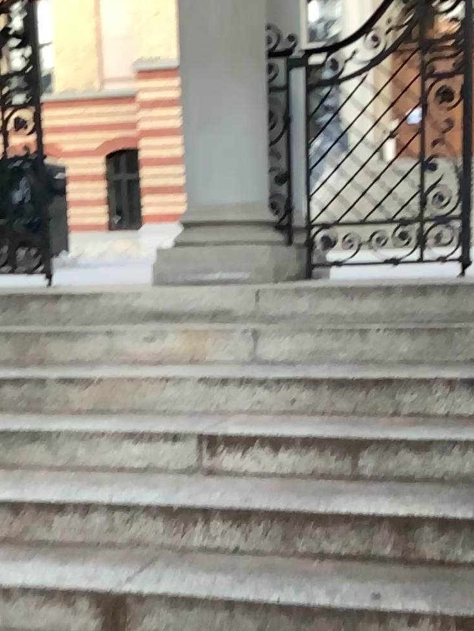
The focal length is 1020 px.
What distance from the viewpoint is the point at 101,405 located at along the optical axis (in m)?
3.52

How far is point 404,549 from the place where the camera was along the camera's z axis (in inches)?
102

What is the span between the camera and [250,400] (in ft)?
11.2

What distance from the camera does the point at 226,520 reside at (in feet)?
9.23

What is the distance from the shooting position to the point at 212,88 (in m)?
4.58

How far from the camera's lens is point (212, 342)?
374 centimetres

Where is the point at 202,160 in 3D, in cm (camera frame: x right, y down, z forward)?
(-15, -68, 461)

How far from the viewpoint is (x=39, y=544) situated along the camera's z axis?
2777mm

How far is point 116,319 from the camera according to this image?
13.2 ft

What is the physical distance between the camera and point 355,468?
2991 mm

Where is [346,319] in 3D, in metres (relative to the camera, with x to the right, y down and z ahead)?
(0.40, 0.01, 3.76)
